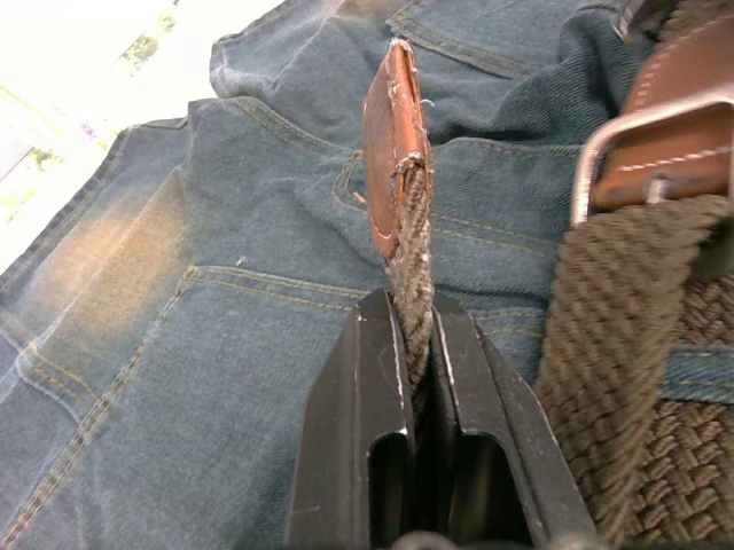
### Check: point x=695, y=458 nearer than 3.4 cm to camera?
No

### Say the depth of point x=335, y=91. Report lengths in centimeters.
25.0 cm or so.

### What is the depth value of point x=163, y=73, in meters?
Maybe 0.459 m.

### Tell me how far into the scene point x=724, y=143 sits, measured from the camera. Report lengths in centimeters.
9.5 cm from the camera.

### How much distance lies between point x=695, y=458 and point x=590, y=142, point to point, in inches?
My estimate is 3.2 in.

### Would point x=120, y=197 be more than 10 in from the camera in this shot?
Yes

